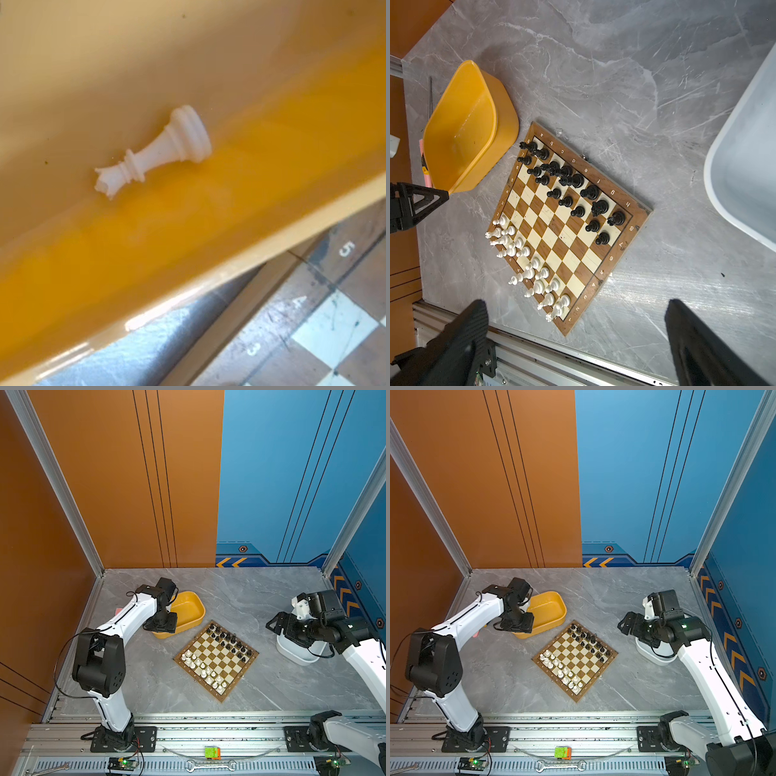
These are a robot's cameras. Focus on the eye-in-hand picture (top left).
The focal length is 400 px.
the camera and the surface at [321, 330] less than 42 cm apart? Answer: Yes
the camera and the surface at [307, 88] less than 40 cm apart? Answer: Yes
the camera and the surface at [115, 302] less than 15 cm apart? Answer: Yes
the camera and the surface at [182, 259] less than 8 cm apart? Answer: No
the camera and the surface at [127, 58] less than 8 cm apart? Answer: No
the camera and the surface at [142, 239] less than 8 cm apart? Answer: No
